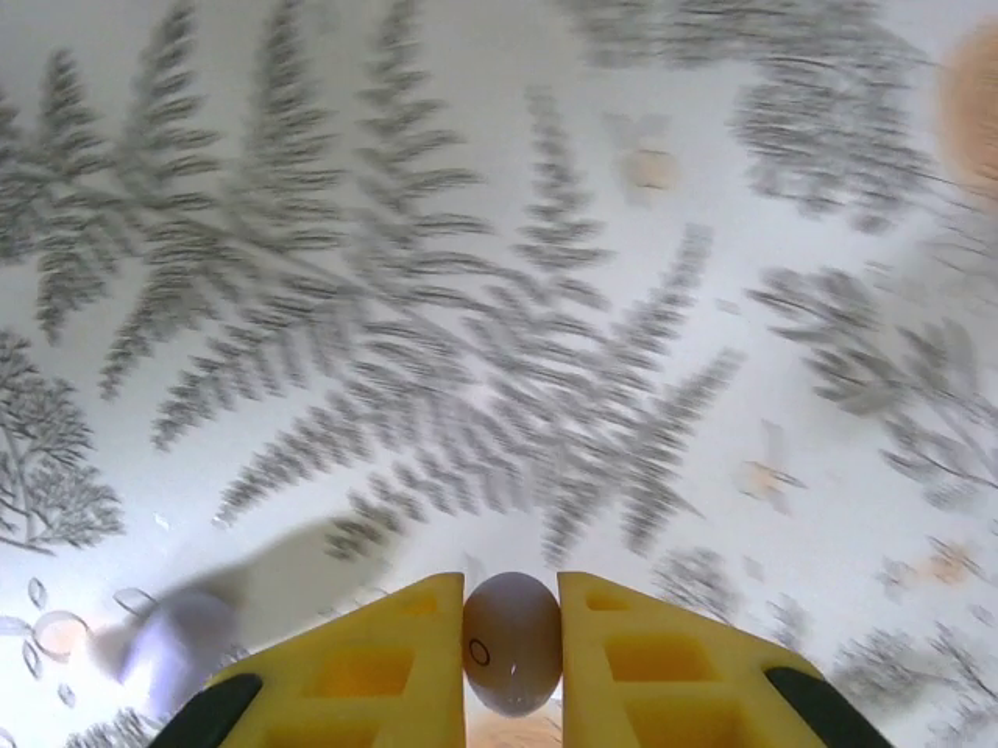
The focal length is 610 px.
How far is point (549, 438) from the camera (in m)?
0.127
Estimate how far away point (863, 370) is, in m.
0.142
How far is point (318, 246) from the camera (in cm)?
11.3
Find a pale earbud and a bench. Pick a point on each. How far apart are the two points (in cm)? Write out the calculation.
Pale earbud: pixel (513, 639), depth: about 8.4 cm
Bench: pixel (470, 234), depth: about 11.8 cm
Difference in the image plane: about 6.4 cm
Depth difference = 11.8 - 8.4 = 3.4 cm
Total distance = sqrt(difference in the image plane^2 + depth difference^2) = sqrt(6.4^2 + 3.4^2) = 7.2 cm
